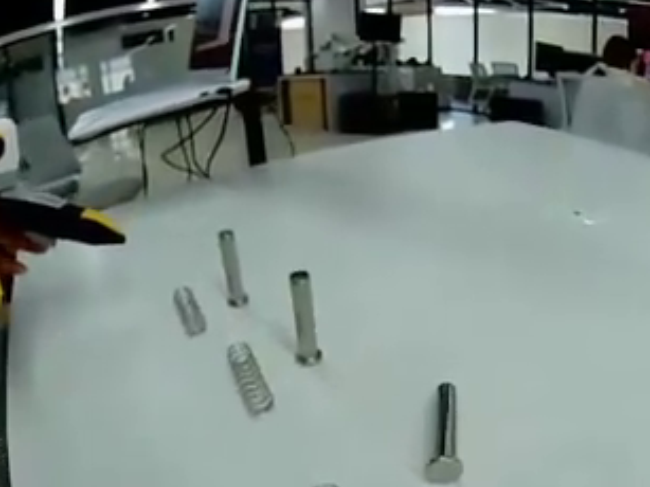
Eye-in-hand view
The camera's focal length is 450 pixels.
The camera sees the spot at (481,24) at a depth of 205 inches.
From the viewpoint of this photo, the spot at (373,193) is 23 inches away.
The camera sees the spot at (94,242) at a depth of 14 inches.
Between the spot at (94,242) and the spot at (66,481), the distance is 9 inches.
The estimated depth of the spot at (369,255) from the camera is 16 inches.
